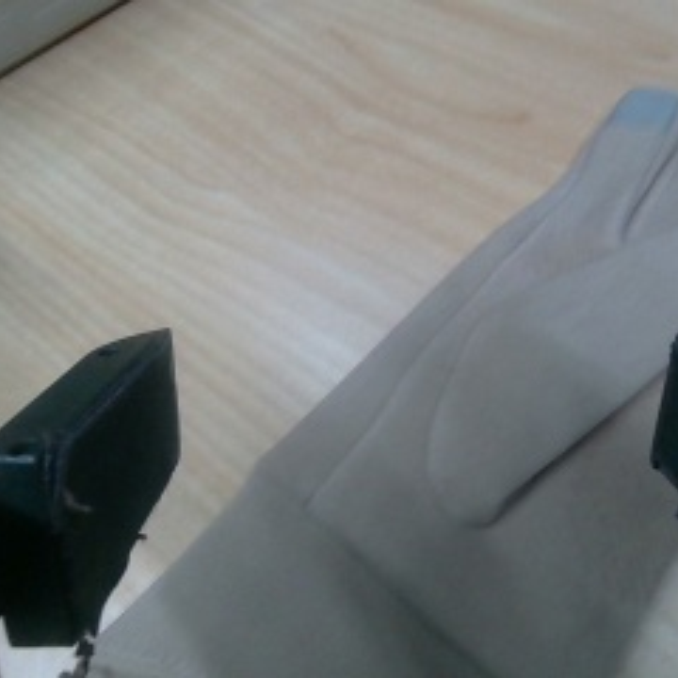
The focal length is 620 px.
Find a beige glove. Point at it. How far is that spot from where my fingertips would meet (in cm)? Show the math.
Where the fingertips would meet: pixel (403, 374), depth ≈ 11.2 cm
Beige glove: pixel (444, 538), depth ≈ 13.6 cm
Forward = object depth - fingertip depth = 13.6 - 11.2 = 2.4 cm
Right of the fingertips ≈ 1.1 cm
Down from the fingertips ≈ 3.8 cm
Straight-line distance = sqrt(forward^2 + right^2 + down^2) = sqrt(2.4^2 + 1.1^2 + 3.8^2) = 4.6 cm
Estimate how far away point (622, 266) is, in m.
0.16
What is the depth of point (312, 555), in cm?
13.9
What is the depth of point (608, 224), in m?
0.17
